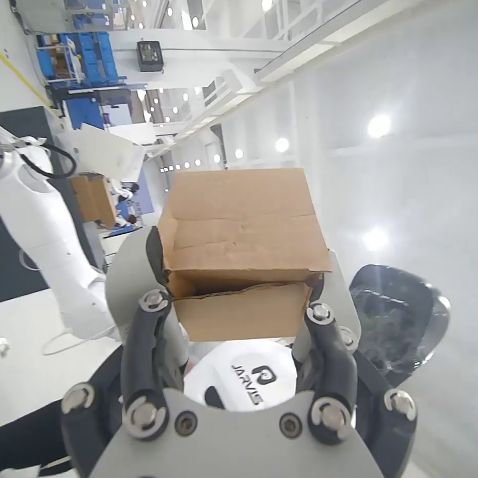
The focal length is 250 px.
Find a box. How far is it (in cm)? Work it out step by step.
Location: (247, 253)
Edges: (164, 258), (327, 249)
Size in the image = √((327 - 164)² + (258 - 249)²) = 163 px
Physical size ≈ 7.3 cm
Distance from the camera = focal length × physical size / size in the image = 250 × 7.3 / 163 = 11.2 cm
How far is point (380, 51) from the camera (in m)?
4.466
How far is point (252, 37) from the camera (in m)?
6.172
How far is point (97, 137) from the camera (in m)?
1.102
